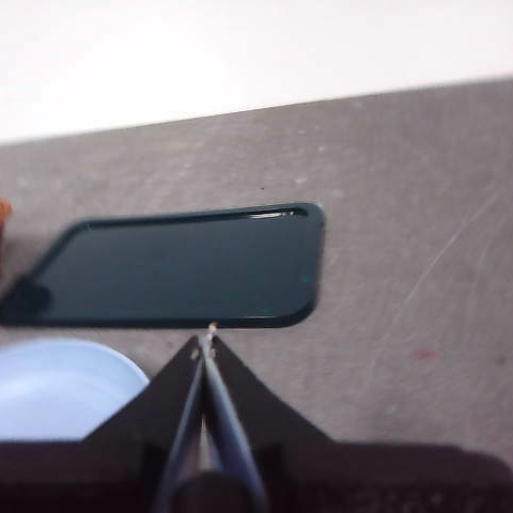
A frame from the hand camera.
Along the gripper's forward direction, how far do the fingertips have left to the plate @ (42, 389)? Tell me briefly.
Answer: Approximately 6.8 inches.
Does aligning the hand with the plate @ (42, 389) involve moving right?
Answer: No.
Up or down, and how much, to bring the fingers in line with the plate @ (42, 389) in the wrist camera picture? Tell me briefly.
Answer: Looks like 5.3 inches down.
